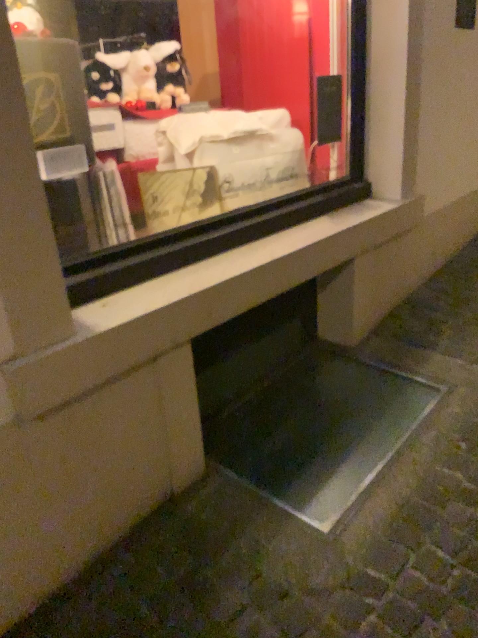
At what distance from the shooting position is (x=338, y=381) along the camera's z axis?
2359 mm

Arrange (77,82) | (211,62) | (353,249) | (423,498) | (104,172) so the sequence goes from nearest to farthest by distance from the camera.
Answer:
(77,82), (423,498), (104,172), (353,249), (211,62)

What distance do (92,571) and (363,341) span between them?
1585 millimetres

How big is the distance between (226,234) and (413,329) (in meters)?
1.17

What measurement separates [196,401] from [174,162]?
1.11m

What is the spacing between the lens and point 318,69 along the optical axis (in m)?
2.69

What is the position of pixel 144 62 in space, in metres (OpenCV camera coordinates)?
(-0.47, -1.26, 2.72)

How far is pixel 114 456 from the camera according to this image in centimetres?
158

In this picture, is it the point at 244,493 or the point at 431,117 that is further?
the point at 431,117

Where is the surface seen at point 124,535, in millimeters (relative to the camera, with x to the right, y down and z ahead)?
(-352, 694, 1673)

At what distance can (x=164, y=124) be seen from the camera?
2.50 metres

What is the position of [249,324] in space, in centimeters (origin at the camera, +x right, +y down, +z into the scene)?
(5, 5, 225)

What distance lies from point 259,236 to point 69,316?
926 millimetres

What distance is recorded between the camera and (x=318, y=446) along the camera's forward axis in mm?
1993

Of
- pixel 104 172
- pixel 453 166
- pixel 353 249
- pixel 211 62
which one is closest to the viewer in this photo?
pixel 104 172

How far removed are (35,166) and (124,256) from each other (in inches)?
20.9

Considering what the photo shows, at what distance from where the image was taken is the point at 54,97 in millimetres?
1596

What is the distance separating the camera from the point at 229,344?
2209mm

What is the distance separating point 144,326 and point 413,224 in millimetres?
1805

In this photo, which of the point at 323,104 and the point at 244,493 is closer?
the point at 244,493

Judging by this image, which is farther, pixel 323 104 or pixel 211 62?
pixel 211 62

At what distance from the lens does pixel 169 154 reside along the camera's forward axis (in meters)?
2.53

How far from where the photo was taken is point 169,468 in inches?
69.4
